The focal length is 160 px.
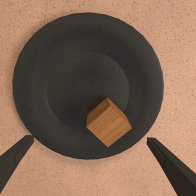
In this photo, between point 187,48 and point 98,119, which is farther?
point 187,48

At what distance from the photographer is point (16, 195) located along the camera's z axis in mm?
303

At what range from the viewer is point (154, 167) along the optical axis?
0.291 m

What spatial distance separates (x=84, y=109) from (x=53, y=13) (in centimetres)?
14.6

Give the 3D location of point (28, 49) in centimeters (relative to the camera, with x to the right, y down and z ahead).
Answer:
(-9.7, -6.8, 21.2)

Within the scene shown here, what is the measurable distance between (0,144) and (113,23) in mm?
273

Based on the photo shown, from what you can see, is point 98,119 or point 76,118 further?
point 76,118

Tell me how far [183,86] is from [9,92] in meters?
0.275

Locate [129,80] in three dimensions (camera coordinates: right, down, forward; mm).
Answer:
(48, -26, 238)

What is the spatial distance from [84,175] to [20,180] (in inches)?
4.83

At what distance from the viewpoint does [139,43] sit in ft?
0.706

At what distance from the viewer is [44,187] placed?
0.298m

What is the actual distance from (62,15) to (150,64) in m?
0.142

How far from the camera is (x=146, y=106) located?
243 millimetres

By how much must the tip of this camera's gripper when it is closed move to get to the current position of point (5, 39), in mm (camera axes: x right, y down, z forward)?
(-129, -119, 92)

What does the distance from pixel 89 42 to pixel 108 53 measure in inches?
1.27

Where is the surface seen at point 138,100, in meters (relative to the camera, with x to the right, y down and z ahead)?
(0.063, 0.005, 0.243)

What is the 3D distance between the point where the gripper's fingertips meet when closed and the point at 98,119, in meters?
0.079

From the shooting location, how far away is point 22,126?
10.27 inches

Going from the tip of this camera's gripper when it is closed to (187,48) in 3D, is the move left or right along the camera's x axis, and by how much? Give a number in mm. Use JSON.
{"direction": "right", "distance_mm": 137}

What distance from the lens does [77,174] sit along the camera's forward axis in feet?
0.955

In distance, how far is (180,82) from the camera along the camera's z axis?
9.70 inches

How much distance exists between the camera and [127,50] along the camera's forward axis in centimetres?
22.0
